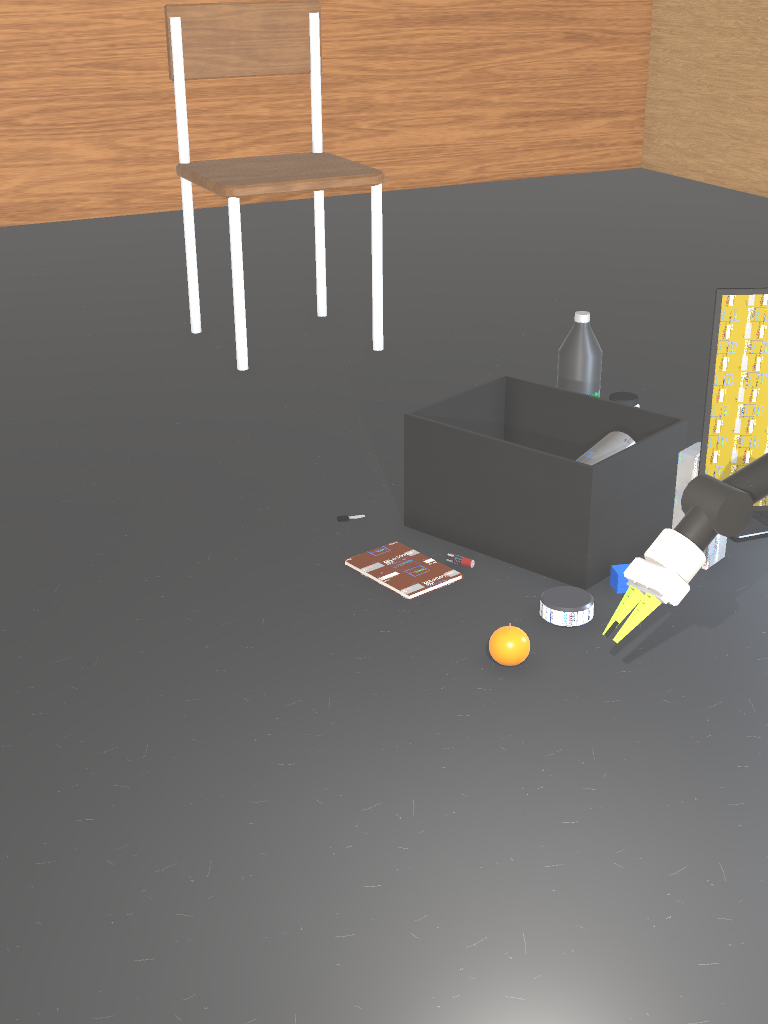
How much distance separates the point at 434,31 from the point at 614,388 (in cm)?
290.0

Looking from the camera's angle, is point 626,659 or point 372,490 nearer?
point 626,659

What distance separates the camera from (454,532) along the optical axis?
91.33 inches

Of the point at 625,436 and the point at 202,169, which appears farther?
the point at 202,169

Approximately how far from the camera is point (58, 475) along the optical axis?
2.64 meters

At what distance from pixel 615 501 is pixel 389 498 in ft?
1.72

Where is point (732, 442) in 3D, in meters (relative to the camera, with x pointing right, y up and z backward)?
(0.563, 0.112, -2.094)

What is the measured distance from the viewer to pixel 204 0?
4.99m

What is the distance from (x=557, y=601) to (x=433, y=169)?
3971mm

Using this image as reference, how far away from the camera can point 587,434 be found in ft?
7.94

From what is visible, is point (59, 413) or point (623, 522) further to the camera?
point (59, 413)

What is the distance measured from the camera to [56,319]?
3736 millimetres

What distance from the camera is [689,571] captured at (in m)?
1.78

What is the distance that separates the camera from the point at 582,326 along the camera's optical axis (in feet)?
8.45

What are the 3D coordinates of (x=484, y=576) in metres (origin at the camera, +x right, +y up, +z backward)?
(0.171, -0.110, -2.208)

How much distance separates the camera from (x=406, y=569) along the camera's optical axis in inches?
87.17

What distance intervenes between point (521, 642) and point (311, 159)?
1957mm
